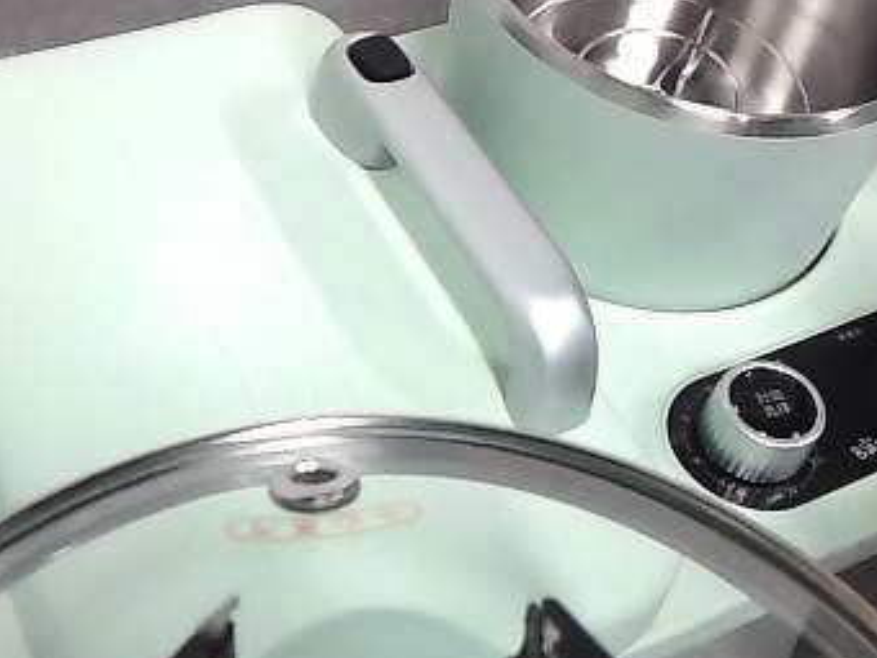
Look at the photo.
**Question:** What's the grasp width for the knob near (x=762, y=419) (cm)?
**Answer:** 3.3 centimeters

